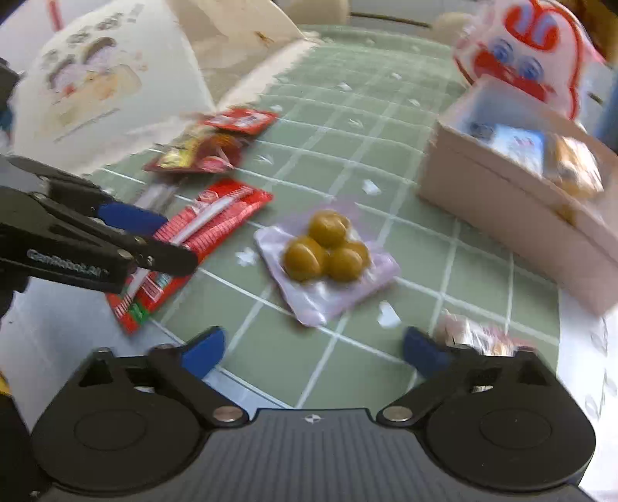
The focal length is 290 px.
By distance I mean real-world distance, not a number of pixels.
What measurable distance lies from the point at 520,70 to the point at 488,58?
0.051 meters

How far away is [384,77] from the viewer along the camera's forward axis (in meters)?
0.373

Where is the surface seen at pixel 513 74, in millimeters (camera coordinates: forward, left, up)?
(254, -270, 253)

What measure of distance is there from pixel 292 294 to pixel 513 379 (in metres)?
0.132

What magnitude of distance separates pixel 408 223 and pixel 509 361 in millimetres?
146

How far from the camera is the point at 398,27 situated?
3.038 ft

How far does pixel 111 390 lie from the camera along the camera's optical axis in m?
0.053

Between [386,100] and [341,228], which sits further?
[386,100]

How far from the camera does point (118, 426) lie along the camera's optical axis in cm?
4.3

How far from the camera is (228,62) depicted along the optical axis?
0.328 meters

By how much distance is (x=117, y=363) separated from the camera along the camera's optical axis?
0.221 ft

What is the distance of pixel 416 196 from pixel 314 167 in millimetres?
91

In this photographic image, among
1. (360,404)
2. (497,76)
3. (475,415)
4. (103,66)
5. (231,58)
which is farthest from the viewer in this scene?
(231,58)

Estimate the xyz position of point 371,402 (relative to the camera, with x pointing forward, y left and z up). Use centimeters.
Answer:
(13.7, -3.1, -7.4)

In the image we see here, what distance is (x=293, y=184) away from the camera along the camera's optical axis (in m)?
0.231

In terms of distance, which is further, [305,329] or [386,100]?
[386,100]

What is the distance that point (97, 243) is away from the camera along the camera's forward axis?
0.100 meters

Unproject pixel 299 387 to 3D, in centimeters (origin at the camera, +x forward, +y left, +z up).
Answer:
(14.4, 0.8, -6.7)

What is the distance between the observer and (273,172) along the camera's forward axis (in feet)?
0.794

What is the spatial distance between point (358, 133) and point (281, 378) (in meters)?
0.241

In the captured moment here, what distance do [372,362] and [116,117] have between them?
39.5cm

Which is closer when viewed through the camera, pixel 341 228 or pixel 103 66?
pixel 341 228

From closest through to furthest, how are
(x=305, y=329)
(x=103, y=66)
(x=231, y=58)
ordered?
(x=305, y=329), (x=103, y=66), (x=231, y=58)
